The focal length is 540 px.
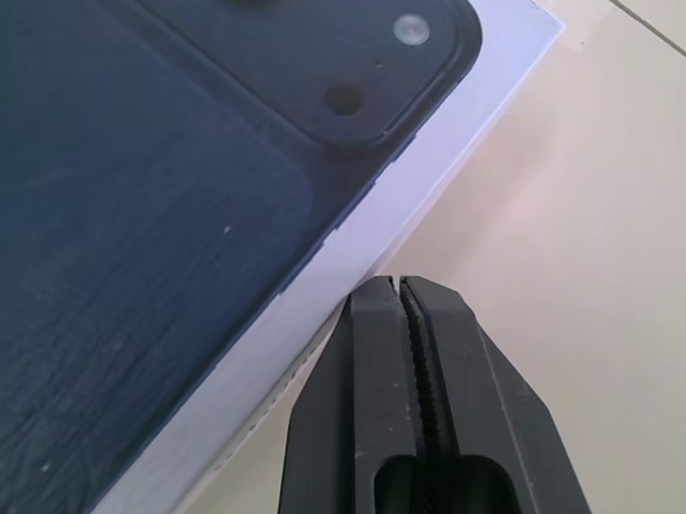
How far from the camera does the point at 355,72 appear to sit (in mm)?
98

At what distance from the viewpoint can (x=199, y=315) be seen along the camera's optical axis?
8.4cm

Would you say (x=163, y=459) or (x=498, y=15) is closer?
(x=163, y=459)

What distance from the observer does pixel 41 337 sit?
81 mm

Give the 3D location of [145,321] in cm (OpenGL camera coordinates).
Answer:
(-3.1, -1.0, -8.3)

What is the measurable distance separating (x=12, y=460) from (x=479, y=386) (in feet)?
0.216

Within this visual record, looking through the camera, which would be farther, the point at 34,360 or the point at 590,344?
the point at 590,344

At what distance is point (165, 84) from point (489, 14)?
64mm

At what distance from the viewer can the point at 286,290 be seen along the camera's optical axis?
0.087 metres

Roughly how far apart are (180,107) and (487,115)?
0.056 metres

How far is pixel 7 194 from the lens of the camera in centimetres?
8.6

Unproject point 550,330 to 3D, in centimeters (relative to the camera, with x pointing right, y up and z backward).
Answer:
(5.4, -1.9, -13.9)

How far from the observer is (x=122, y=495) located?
0.249 ft

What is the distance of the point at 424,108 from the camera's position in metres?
0.097

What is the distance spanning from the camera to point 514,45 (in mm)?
105

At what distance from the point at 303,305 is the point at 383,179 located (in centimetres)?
2.6

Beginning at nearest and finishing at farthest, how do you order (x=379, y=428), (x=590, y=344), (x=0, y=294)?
(x=379, y=428), (x=0, y=294), (x=590, y=344)

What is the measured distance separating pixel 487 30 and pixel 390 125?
0.100 ft

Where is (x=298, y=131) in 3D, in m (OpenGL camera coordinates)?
(-0.008, 0.022, -0.094)

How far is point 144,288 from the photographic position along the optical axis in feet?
0.276

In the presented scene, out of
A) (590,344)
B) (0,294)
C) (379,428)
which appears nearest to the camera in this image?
(379,428)

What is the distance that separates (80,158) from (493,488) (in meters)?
0.080

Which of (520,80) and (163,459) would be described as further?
(520,80)
